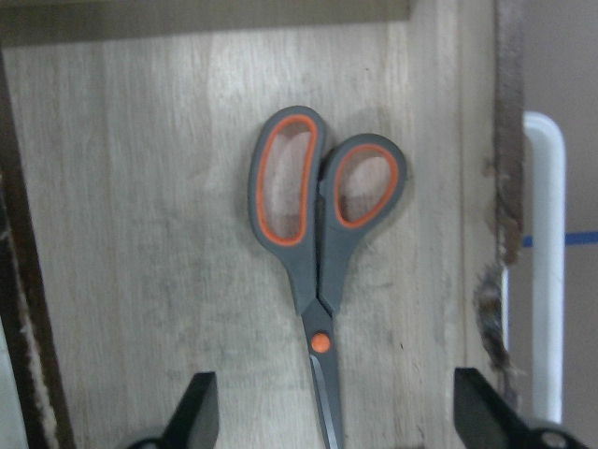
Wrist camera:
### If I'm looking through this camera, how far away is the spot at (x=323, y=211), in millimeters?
218 mm

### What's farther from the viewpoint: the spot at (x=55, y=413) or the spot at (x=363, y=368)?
the spot at (x=363, y=368)

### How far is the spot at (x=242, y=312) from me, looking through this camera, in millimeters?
229 mm

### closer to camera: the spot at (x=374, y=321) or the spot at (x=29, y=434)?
the spot at (x=29, y=434)

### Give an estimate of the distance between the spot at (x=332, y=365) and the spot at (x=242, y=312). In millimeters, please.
55 mm

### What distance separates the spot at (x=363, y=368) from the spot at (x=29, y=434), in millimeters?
155 mm

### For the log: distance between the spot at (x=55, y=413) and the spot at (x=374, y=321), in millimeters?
150 mm

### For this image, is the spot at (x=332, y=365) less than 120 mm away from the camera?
nope

